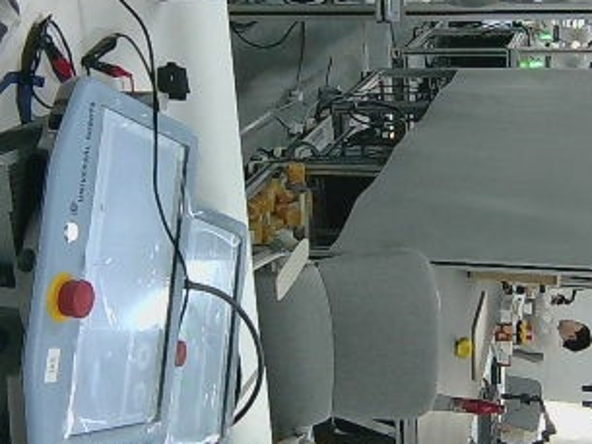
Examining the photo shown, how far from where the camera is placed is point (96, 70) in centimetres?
89.3

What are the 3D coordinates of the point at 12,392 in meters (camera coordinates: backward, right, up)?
(-0.702, -0.210, -0.127)

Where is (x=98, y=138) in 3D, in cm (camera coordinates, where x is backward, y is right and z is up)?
(-73.9, -15.8, 6.7)

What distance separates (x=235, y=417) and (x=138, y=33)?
0.49 metres

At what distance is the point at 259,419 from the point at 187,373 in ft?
1.29

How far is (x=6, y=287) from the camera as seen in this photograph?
2.287ft

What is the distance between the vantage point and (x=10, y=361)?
0.75m

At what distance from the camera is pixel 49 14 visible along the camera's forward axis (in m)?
0.82

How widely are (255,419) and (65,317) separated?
0.67 meters

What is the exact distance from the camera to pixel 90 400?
2.455 ft

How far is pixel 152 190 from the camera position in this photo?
83.1 centimetres

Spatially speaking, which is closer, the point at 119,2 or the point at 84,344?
the point at 84,344

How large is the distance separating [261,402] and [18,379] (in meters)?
0.65

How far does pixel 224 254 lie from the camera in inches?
40.65

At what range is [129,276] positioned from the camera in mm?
796

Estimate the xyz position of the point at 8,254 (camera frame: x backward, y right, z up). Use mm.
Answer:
(-694, -212, -24)

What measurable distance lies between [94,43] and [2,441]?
0.38 m

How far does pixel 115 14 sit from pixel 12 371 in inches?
15.22

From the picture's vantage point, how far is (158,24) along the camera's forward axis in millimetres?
1023

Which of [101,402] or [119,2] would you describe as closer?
[101,402]
